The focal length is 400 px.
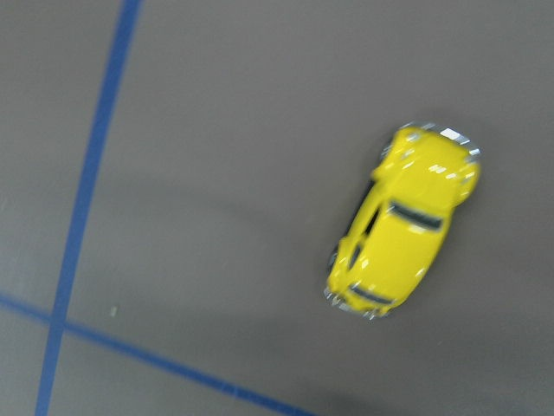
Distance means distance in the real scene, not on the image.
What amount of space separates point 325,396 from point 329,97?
0.668 ft

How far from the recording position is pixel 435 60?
20.5cm

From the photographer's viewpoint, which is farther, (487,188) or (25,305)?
(25,305)

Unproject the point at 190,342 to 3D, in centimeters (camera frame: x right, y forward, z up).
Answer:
(-6.0, 27.8, -9.2)

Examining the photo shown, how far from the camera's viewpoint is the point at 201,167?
0.234m

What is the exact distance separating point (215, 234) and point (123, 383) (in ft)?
0.473

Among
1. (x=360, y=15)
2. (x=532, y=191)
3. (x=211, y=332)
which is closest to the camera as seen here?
(x=360, y=15)

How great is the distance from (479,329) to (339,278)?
0.331 feet

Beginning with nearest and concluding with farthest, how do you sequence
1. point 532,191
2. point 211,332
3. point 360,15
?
1. point 360,15
2. point 532,191
3. point 211,332

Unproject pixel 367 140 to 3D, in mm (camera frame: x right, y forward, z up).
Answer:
(50, 222, 38)

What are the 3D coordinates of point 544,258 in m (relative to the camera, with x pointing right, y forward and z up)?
(0.157, 0.235, -0.029)

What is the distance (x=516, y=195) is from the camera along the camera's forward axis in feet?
0.734

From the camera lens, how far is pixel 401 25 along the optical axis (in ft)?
0.659

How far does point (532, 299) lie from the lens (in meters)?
0.244

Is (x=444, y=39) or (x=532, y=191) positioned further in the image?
(x=532, y=191)

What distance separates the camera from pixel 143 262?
25.9 centimetres

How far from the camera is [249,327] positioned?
26.9 centimetres

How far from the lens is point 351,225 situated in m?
0.236

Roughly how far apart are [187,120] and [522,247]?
20.7 cm

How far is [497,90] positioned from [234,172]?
14.7 centimetres

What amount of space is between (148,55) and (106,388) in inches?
9.40

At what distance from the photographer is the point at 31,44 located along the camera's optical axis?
0.221 meters

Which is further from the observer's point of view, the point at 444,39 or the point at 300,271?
the point at 300,271
